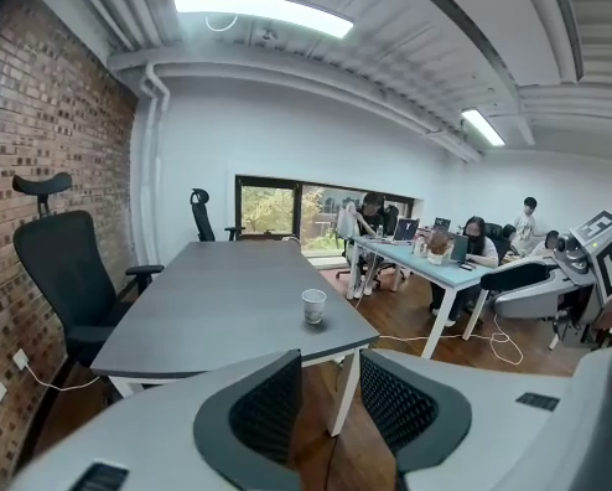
In this image, the depth of the cup at (312, 305) is roughly 0.51 m.
In this image, the depth of the spot at pixel (196, 267) is roughly 0.87 m.
Of the table at (211, 303) and the spot at pixel (371, 96), the one nearer the lens is the table at (211, 303).
The vector from the spot at pixel (232, 225) to the cup at (312, 305) has a length of 2.08 m.
The spot at pixel (322, 230) is at a depth of 2.99 m.
The distance from the camera to the spot at pixel (232, 225) is 2.31 m.
The camera is separated from the spot at pixel (463, 319) by 1.56 m.
